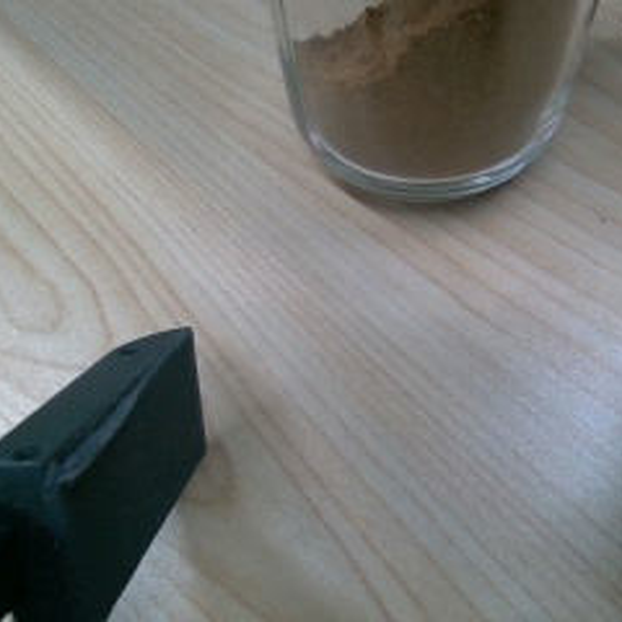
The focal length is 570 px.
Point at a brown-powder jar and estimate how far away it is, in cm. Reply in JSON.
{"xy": [436, 89], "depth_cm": 12.5}
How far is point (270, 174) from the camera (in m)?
0.165
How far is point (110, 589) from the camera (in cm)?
6.6
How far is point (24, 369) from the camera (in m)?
0.134
